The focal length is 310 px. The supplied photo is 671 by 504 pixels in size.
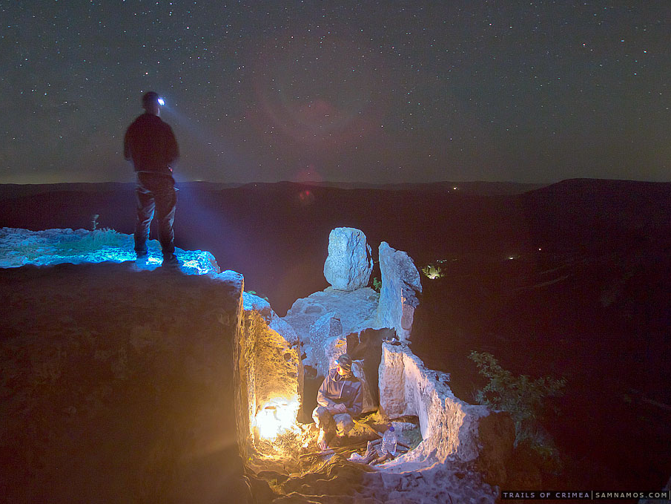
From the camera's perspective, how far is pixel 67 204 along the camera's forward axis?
4579cm

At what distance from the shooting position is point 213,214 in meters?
57.1

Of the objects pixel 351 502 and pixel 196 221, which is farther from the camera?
pixel 196 221

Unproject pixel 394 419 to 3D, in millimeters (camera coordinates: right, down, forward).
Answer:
(1758, 4978, 9235)

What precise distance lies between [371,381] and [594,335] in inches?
392

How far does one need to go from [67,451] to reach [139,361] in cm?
79

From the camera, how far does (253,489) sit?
3.22 meters

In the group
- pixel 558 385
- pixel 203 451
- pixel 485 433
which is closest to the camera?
pixel 203 451

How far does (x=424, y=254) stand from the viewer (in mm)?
32120

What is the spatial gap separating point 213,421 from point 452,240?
3961 cm

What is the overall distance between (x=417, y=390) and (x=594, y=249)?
23.4m

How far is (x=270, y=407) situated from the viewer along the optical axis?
818 cm

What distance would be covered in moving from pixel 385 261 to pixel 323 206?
1906 inches

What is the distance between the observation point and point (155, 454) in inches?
94.4

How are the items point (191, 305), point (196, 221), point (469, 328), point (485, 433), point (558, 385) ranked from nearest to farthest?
point (191, 305)
point (485, 433)
point (558, 385)
point (469, 328)
point (196, 221)

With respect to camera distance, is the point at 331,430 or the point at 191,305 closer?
the point at 191,305

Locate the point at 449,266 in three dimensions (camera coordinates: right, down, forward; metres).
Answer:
(6.99, 0.92, 19.09)

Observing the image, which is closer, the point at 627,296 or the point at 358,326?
the point at 358,326

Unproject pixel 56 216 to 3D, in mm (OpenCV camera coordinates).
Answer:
(-37140, -4721, 41180)

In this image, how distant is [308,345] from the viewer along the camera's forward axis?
13.1 meters

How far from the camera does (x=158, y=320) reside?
10.0 ft

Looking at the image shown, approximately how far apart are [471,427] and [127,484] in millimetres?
4785

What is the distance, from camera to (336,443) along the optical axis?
26.7ft
